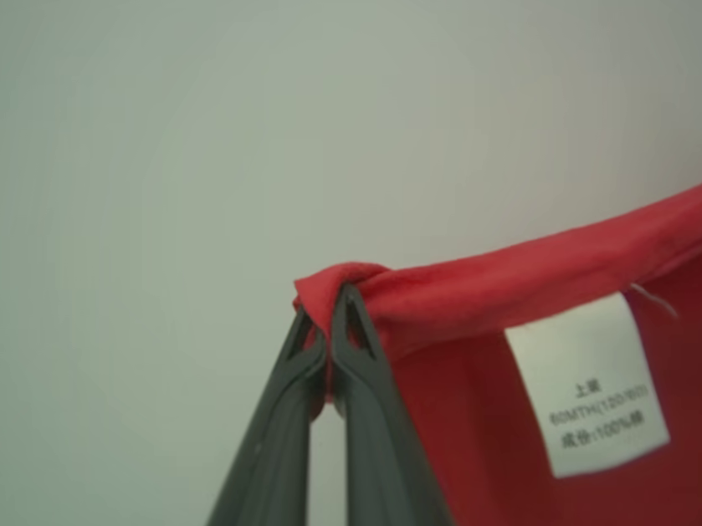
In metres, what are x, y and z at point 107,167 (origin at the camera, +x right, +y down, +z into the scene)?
(-0.215, -0.084, 0.343)

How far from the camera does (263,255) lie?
371mm

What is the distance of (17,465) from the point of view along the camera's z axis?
32.2 centimetres

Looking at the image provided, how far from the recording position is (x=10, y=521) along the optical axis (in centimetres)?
31.9

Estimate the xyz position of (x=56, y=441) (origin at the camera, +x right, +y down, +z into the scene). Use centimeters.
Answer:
(-25.4, 15.5, 32.9)

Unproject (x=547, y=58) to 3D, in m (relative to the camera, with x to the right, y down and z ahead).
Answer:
(0.202, -0.210, 0.426)

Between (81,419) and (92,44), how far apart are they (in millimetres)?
331

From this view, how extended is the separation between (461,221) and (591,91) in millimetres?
201

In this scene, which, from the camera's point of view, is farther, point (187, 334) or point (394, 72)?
point (394, 72)

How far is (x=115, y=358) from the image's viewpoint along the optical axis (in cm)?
34.0

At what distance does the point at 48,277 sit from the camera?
331mm

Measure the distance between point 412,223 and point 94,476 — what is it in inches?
14.38

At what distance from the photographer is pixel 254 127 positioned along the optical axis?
1.214ft

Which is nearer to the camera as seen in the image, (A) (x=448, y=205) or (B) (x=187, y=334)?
(B) (x=187, y=334)

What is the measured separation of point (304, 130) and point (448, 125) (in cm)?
14.2

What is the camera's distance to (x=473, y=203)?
1.350ft

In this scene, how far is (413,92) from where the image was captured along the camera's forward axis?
1.319 ft

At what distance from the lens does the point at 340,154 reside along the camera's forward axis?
0.39 meters

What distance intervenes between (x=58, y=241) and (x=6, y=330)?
88mm

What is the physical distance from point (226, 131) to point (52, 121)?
15.2 centimetres
